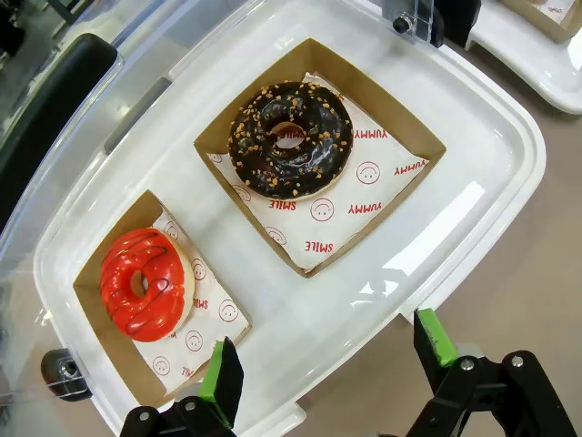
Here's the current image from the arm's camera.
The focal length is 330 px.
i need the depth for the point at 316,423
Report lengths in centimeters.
22.2 cm from the camera.
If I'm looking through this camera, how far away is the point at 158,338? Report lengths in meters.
That's 0.229 m.
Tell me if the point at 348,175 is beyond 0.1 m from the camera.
yes
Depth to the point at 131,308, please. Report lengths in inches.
9.0 in or so.
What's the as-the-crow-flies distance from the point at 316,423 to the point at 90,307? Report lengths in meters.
I get 0.213 m.
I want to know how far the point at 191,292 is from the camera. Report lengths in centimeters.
23.7 cm.
